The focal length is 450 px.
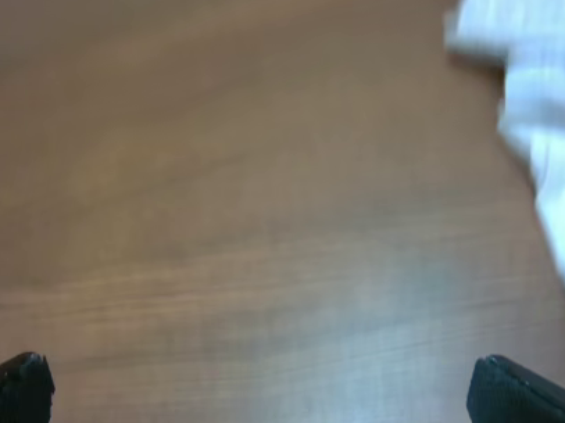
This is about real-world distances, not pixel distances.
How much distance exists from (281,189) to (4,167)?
0.346m

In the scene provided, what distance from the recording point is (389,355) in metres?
0.309

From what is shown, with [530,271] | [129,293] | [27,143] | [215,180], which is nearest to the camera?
[530,271]

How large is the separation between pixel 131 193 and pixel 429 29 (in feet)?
1.110

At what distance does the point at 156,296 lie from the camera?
37.6cm

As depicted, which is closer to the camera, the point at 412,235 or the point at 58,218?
the point at 412,235

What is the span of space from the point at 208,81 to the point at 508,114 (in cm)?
30.2

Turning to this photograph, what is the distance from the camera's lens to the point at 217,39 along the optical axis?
20.98 inches

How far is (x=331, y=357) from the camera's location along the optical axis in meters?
0.317

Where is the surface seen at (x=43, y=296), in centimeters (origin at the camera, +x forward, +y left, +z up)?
(40.4, 22.1, -7.8)

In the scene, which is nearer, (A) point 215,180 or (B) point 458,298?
(B) point 458,298

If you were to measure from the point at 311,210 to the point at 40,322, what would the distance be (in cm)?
26.0

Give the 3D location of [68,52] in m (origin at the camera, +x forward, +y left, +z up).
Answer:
(0.603, 0.294, 0.220)

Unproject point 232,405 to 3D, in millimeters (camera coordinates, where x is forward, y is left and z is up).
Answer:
(316, 36, -138)

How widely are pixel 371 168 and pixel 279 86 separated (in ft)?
0.472

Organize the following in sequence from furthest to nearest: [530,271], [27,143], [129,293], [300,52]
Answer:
[27,143]
[300,52]
[129,293]
[530,271]

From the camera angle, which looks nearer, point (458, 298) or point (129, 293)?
point (458, 298)

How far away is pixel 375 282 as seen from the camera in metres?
0.337

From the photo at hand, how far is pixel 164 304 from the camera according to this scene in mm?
370

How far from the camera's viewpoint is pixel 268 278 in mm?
359

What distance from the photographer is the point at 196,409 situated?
1.052 ft

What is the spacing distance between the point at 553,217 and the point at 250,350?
0.237 metres

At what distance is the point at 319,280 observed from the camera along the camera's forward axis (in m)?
0.348
